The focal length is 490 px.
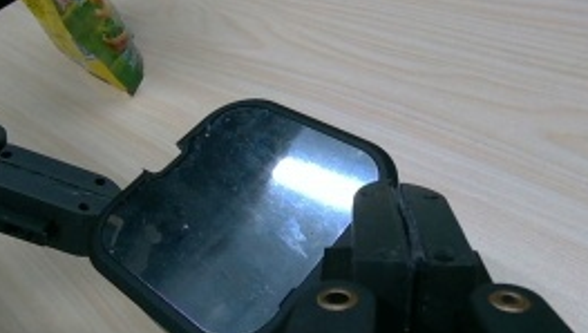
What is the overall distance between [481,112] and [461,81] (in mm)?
29

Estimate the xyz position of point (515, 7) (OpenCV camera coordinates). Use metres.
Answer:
(0.147, -0.106, 0.312)

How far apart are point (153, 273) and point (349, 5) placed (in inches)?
11.18

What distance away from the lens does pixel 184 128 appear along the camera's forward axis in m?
0.314

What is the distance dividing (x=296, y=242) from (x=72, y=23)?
254mm

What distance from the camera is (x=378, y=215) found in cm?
9.0

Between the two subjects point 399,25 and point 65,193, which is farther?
point 399,25

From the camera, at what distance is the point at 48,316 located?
24.5cm

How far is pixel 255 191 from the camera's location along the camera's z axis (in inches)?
5.58

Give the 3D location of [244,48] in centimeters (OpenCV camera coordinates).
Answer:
(-3.3, -8.4, 35.7)

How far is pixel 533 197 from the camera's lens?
21.5cm

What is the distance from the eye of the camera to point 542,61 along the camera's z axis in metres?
0.272

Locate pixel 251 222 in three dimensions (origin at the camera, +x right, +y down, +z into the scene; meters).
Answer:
(-0.011, 0.015, 0.135)

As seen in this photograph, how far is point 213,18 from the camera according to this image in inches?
15.54

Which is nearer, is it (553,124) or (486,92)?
(553,124)

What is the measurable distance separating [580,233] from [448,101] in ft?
0.345

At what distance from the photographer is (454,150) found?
0.246 metres

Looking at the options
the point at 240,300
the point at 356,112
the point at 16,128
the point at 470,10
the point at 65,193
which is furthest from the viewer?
the point at 16,128

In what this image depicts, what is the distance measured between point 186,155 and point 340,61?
7.32 inches

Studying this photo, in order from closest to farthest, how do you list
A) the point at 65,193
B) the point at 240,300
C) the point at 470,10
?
the point at 240,300 → the point at 65,193 → the point at 470,10

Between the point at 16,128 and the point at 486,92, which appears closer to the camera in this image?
the point at 486,92

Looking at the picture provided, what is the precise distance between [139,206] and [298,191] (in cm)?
4.8

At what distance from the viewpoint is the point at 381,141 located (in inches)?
10.35
